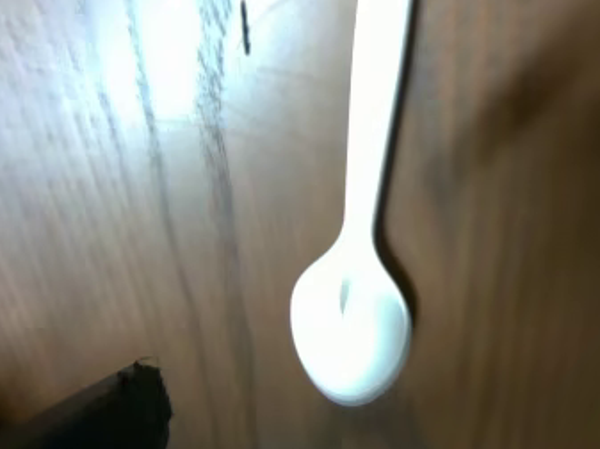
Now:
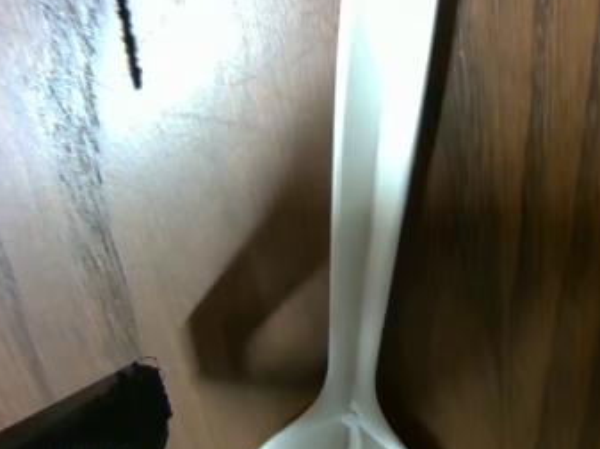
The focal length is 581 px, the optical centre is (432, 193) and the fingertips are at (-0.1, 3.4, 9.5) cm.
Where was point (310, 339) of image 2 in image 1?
[331, 204]
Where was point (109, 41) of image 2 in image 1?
[234, 27]
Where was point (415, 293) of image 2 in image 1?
[395, 175]
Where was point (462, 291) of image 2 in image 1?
[422, 175]
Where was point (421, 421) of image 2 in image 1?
[397, 258]
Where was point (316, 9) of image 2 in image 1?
[345, 15]
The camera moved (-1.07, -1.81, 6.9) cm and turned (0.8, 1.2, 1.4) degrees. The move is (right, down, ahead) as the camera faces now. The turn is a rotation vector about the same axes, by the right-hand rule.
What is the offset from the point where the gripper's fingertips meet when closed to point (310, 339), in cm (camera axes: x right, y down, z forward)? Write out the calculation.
Match in image 1: (331, 204)
Lens distortion: small
Without the rotation = (331, 204) rotated by (-0.8, -1.2, -1.4) degrees = (319, 215)
Parallax in y = 215 − 339 = -124 px
Pixels from centre = 215 − 193 = 22 px
Depth = (focal length × move down − pixels from centre × move ahead) / parallax = (581 × (-1.81) − 22 × 6.9) / (-124) = (-1051.61 − 151.8) / (-124) = -1203.41 / (-124) = 9.7 cm
Right of the camera = (x − centre x) × depth / focal length = (310 − 432) × 9.7 / 581 = -2.0 cm
Down from the camera = (y − centre y) × depth / focal length = (339 − 193) × 9.7 / 581 = 2.4 cm
From the fingertips = (right, down, depth) − fingertips = (-2.0, 2.4, 9.7) − (-0.1, 3.4, 9.5) = (-1.9, -1.0, 0.2) cm
Between the fingers? maybe
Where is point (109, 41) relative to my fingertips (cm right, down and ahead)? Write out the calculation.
Match in image 1: (234, 27)
Lens distortion: small
Without the rotation = (234, 27) rotated by (-0.8, -1.2, -1.4) degrees = (217, 40)
Parallax in x = 217 − 109 = 108 px
Pixels from centre = 217 − 432 = -215 px
Depth = (focal length × move right − pixels from centre × move ahead) / parallax = (581 × (-1.07) − (-215) × 6.9) / 108 = (-621.67 − (-1483.5)) / 108 = 861.83 / 108 = 8.0 cm
Right of the camera = (x − centre x) × depth / focal length = (109 − 432) × 8.0 / 581 = -4.4 cm
Down from the camera = (y − centre y) × depth / focal length = (41 − 193) × 8.0 / 581 = -2.1 cm
From the fingertips = (right, down, depth) − fingertips = (-4.4, -2.1, 8.0) − (-0.1, 3.4, 9.5) = (-4.3, -5.5, -1.5) cm
Between the fingers? no
